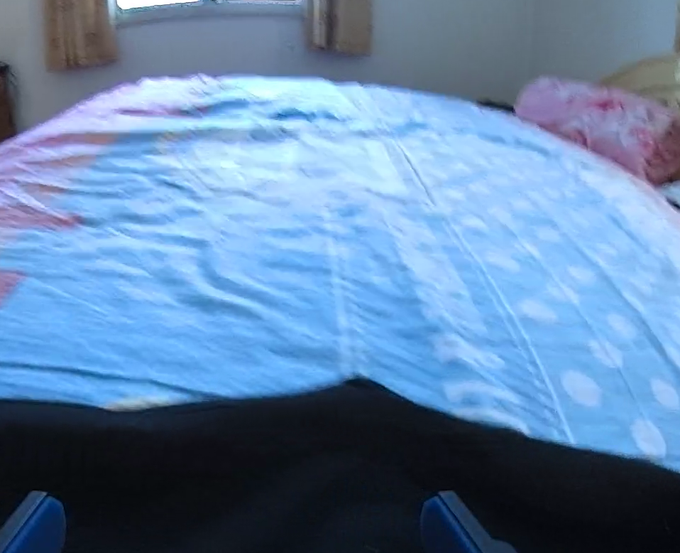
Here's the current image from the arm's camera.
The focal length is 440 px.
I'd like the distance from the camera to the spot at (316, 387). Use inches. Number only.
7.5
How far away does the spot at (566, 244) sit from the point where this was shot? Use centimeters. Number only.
41.3
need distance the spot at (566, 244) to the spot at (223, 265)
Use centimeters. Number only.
34.3
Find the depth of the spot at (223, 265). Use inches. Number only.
10.8
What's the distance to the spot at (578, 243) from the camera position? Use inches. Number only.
16.7
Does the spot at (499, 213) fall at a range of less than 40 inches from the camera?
Yes
